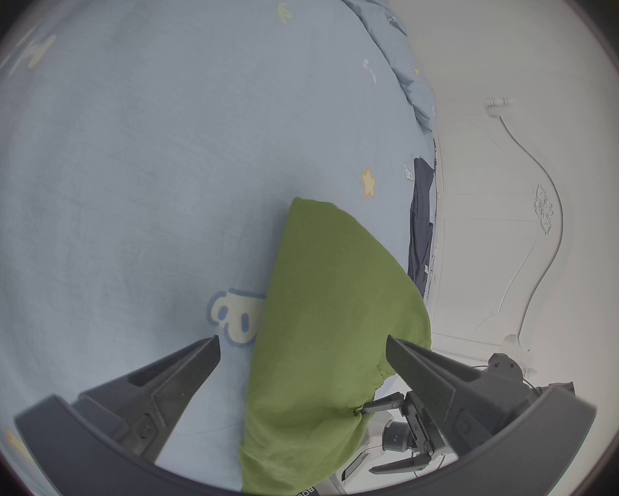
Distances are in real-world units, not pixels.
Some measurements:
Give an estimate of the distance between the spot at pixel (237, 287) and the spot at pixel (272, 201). 2.3 inches
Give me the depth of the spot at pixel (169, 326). 2.8 inches
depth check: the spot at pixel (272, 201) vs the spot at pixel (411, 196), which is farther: the spot at pixel (411, 196)
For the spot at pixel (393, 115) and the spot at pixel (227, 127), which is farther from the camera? the spot at pixel (393, 115)
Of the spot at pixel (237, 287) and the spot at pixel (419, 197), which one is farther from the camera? the spot at pixel (419, 197)
